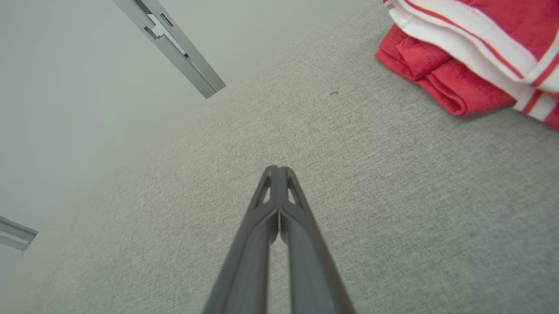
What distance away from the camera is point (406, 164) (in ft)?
0.524

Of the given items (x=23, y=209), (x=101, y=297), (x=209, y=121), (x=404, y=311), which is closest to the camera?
(x=404, y=311)

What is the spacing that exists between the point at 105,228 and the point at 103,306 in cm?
13.1

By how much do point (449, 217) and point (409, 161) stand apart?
0.041 metres

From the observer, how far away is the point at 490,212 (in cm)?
12.5

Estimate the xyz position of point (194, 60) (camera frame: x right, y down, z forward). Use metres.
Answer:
(-0.241, -0.272, 0.658)

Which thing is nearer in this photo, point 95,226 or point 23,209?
point 95,226

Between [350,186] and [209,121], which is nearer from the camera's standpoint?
[350,186]

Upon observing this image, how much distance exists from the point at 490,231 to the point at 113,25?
30.58 inches

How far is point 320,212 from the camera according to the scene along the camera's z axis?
17.0 centimetres

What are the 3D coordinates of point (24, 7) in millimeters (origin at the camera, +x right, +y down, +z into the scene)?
(-606, -355, 501)

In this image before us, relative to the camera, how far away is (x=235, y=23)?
2.009 feet

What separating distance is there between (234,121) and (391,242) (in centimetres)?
22.3

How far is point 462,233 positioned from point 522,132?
0.071m

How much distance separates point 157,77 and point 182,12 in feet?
0.633

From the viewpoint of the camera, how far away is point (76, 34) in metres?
0.558

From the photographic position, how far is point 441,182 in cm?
14.4

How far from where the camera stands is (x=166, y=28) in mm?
588

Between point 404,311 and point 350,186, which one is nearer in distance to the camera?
point 404,311

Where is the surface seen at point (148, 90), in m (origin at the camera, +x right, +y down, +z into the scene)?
(-0.386, -0.196, 0.680)

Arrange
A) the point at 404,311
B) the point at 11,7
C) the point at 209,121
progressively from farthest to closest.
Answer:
the point at 11,7 → the point at 209,121 → the point at 404,311

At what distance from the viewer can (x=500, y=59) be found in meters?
0.136

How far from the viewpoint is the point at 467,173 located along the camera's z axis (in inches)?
5.51
